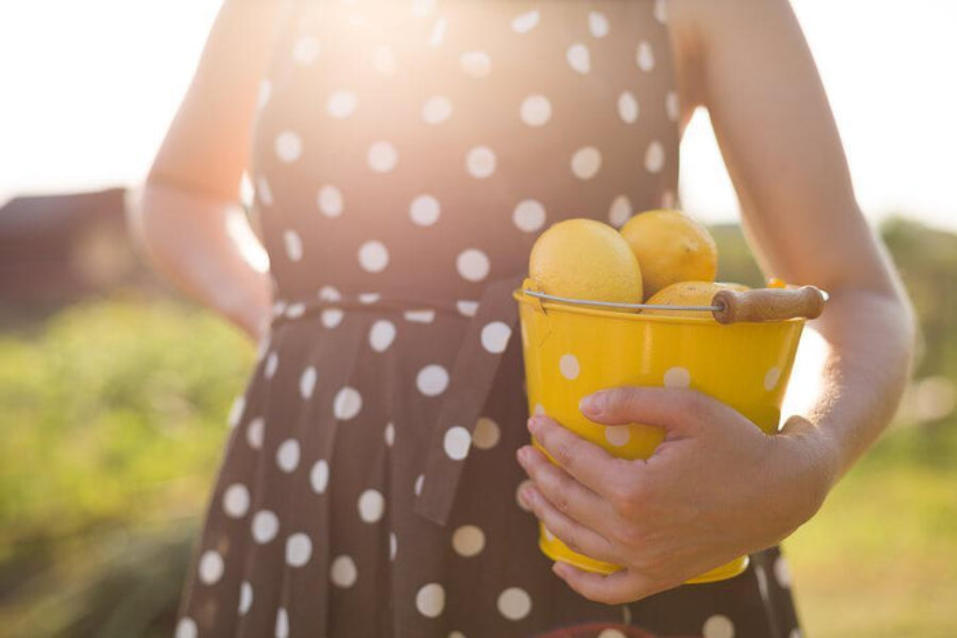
The camera sees the pile of lemon located at (629, 261) at a depth of 0.74 m.
The camera sees the lemon located at (585, 262) at a depth of 0.73 m.
The camera sees the wooden handle grip at a depth of 0.68 m.
The camera sees the spot at pixel (265, 15) at a depth of 1.01 m.
The camera sees the spot at pixel (822, 183) at a depth of 0.83 m.
The camera sees the spot at pixel (751, 450) at a depth of 0.69 m.
The distance separating the pile of lemon located at (629, 261) and the wooden handle grip located at (767, 303) is roughly 0.09 m.
